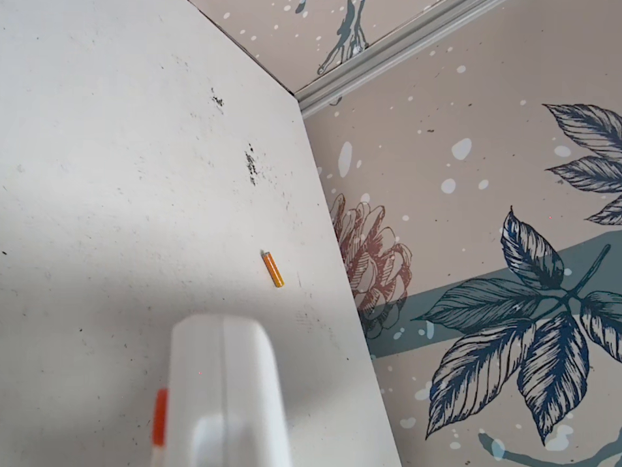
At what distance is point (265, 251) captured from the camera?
1.829 ft

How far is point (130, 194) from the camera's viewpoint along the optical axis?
354mm

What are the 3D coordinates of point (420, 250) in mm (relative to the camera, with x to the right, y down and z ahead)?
(180, 32, 850)

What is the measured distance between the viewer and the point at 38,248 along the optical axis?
252mm

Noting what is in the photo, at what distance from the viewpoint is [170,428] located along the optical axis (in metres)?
0.06

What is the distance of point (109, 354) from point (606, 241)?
2.364 feet

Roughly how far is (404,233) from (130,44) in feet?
1.90

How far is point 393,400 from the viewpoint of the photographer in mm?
835

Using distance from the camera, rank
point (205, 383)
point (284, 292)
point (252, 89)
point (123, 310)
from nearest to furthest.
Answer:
point (205, 383) < point (123, 310) < point (284, 292) < point (252, 89)

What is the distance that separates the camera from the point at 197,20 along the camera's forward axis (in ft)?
2.00

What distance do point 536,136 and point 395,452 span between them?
51.6 centimetres

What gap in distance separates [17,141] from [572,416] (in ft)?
2.61

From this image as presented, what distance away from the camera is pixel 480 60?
85.8 centimetres

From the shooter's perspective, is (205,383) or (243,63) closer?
(205,383)

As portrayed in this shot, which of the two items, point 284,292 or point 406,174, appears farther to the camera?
point 406,174

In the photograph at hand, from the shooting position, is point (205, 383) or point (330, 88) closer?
point (205, 383)

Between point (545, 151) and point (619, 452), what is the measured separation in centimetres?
41.5

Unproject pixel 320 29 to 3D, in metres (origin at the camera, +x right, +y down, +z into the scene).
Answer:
(0.004, -0.331, 0.825)

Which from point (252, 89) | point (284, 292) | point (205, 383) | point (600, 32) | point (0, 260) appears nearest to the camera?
point (205, 383)

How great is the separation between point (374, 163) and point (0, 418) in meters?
0.79

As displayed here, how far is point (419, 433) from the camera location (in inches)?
31.93

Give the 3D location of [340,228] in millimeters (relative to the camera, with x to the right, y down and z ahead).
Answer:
(47, -7, 917)

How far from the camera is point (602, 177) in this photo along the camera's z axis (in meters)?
0.76
